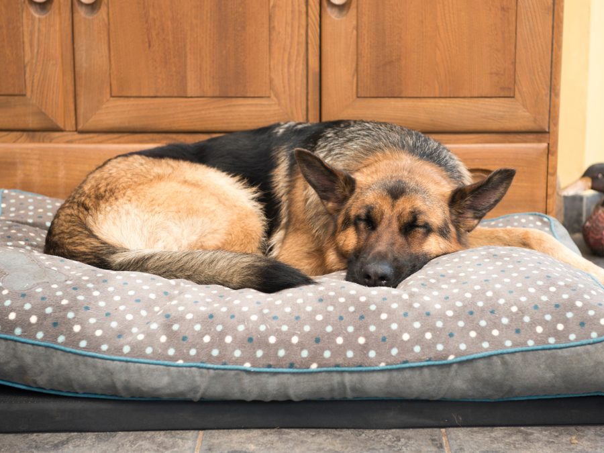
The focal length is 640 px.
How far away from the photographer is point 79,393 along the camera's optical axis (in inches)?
67.7

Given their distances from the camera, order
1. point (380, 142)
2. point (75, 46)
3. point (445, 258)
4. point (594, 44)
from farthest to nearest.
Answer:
point (594, 44)
point (75, 46)
point (380, 142)
point (445, 258)

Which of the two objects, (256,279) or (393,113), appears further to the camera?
(393,113)

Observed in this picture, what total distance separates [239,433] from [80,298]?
58 centimetres

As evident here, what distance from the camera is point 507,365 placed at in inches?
64.5

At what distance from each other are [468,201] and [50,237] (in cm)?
151

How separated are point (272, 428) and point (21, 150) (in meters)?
2.23

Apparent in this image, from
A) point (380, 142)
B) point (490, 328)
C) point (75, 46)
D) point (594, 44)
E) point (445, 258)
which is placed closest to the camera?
point (490, 328)

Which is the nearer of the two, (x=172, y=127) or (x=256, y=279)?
(x=256, y=279)

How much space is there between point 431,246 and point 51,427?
132 centimetres

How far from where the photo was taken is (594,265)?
2.40m

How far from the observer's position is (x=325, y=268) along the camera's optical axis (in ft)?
8.31

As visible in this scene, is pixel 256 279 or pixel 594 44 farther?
pixel 594 44

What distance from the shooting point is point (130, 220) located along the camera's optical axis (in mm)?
2415

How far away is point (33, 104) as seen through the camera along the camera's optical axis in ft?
10.6

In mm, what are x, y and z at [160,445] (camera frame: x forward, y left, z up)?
(1617, 353, -547)

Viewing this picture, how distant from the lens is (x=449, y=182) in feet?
8.20

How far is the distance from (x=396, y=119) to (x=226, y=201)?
1.04 meters

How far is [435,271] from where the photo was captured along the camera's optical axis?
2001 millimetres

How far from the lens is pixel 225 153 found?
2.87 meters

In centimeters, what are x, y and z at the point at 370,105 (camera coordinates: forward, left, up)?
(320, -34, 60)

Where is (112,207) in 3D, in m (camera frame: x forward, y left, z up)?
(2.42, 0.70, 0.07)

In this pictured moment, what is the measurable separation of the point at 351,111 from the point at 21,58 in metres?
1.64
